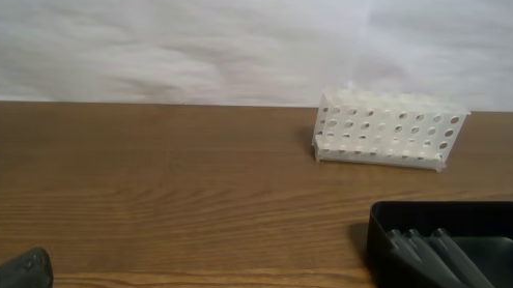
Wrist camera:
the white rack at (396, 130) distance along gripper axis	368 millimetres
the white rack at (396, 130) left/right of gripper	Right
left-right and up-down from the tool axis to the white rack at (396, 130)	Right: 231 millimetres, down: 113 millimetres
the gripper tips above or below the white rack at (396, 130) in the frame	Below
